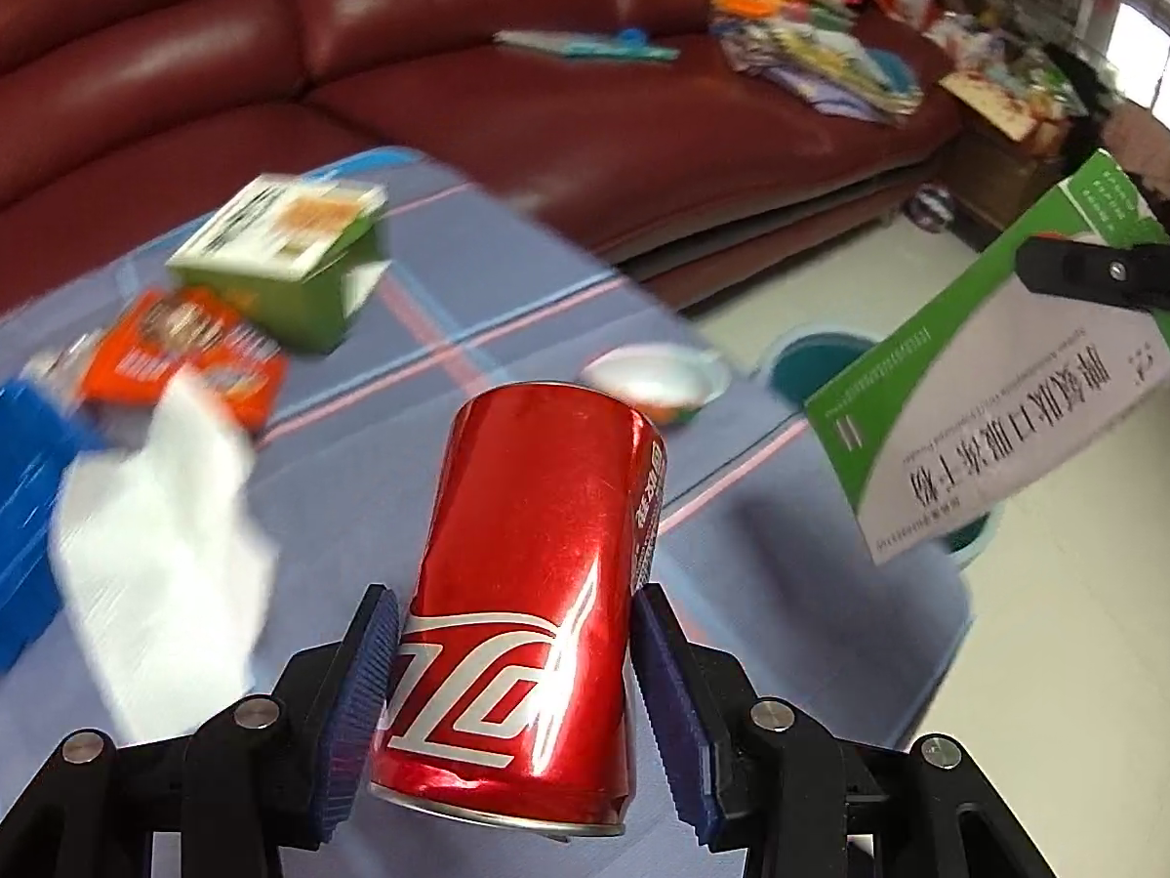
Question: Which is at a greater distance from the camera, the green box seen at column 283, row 248 or the white tissue seen at column 156, row 541?
Answer: the green box

Question: Which is at a greater distance from the camera, the small white bowl seen at column 659, row 380 or the dark red leather sofa seen at column 331, row 15?
Answer: the dark red leather sofa

Question: Which is at a greater distance from the camera, the carton seen at column 1005, row 396 or the orange snack packet seen at column 175, row 351?
Answer: the orange snack packet

